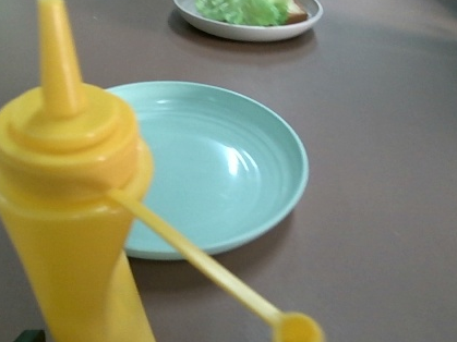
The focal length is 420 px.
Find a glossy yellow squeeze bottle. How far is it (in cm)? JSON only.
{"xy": [69, 145], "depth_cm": 9.9}
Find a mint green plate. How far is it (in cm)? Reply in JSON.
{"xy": [231, 161], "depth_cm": 33.3}
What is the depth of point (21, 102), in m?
0.109
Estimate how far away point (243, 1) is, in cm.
51.6
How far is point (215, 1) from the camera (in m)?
0.522
